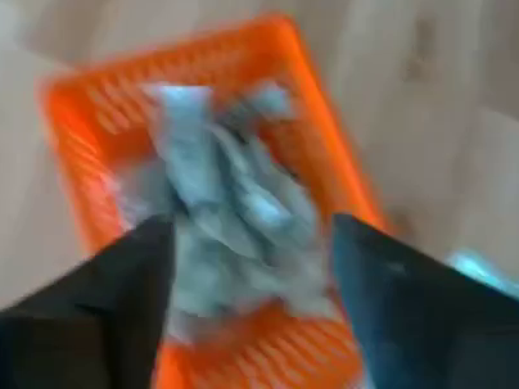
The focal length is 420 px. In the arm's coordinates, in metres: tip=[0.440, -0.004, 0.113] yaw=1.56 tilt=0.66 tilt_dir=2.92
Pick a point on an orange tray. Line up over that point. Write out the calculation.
Orange tray: at (276, 351)
Spot straight below the gripper: (219, 254)
Error right in the image: about 0.030 m
Error up in the image: about -0.042 m
Image right, in the arm's axes = (cos(yaw), sin(yaw)) = (cos(1.56), sin(1.56)) = (0.011, 1.000)
Image up, in the arm's axes = (-sin(yaw), cos(yaw)) = (-1.000, 0.011)
Move = error right * image right + error up * image up = 0.030 * (0.011, 1.000) + (-0.042) * (-1.000, 0.011) = (0.042, 0.030) m
Goal = tip + move = (0.440, -0.004) + (0.042, 0.030) = (0.482, 0.026) m
Distance to move = sqrt(0.042^2 + 0.030^2) = 0.052 m
Lined up before moving (within 0.02 m)? 0.052 >= 0.02, so no
